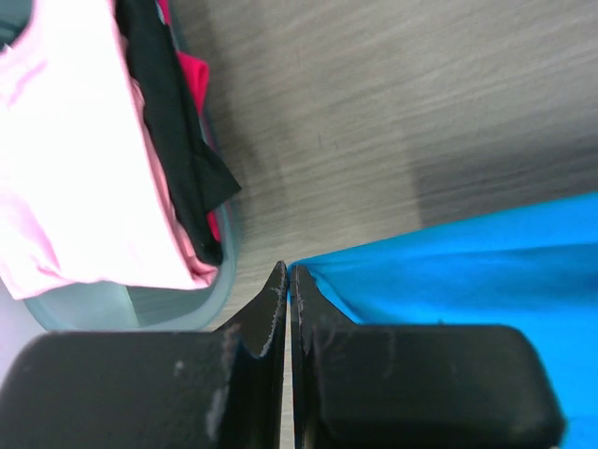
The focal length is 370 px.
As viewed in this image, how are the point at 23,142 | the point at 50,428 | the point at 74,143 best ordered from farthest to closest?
the point at 23,142 > the point at 74,143 > the point at 50,428

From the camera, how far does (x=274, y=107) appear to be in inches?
12.59

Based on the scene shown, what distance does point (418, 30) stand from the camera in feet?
0.894

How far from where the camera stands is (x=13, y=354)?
35.1cm

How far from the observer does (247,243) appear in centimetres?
35.6

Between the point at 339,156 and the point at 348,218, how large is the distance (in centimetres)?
5.3

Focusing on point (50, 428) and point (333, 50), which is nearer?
point (50, 428)

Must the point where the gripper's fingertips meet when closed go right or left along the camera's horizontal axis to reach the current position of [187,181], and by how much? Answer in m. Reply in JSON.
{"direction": "left", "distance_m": 0.074}

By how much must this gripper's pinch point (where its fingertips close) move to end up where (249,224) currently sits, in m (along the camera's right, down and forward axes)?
(-0.045, -0.021, 0.202)

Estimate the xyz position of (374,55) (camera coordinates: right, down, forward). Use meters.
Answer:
(0.058, -0.134, 0.286)

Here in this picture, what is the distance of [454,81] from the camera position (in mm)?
271

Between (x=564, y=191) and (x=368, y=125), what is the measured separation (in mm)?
152

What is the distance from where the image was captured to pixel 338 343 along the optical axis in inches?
1.34

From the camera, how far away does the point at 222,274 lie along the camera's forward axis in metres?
0.285

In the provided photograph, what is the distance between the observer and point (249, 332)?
8.1 centimetres

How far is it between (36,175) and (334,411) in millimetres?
383

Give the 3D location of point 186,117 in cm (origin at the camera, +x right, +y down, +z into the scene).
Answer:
(-7.6, -7.3, 24.5)

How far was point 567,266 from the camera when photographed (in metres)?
0.253

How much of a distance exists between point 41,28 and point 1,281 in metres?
0.242

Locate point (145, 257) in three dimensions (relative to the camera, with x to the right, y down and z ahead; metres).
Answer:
(-0.124, 0.025, 0.293)

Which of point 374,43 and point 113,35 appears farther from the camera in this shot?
point 374,43

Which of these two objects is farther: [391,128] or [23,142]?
[23,142]

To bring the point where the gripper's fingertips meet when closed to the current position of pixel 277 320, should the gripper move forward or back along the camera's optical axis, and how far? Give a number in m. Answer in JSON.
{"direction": "back", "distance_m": 0.060}

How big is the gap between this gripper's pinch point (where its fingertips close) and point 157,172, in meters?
0.158

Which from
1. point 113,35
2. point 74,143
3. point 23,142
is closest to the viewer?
point 113,35

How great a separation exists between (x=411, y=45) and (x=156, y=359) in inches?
11.87

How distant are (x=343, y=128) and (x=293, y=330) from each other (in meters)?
0.249
